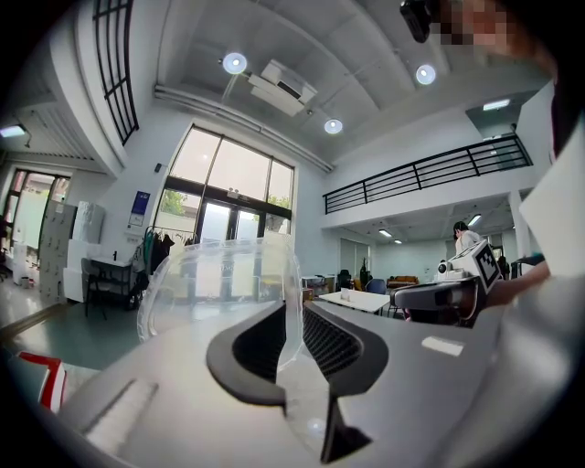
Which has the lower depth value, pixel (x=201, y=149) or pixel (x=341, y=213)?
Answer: Pixel (x=201, y=149).
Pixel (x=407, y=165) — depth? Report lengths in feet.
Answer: 8.8 ft.
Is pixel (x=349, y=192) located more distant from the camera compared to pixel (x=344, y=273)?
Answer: No.
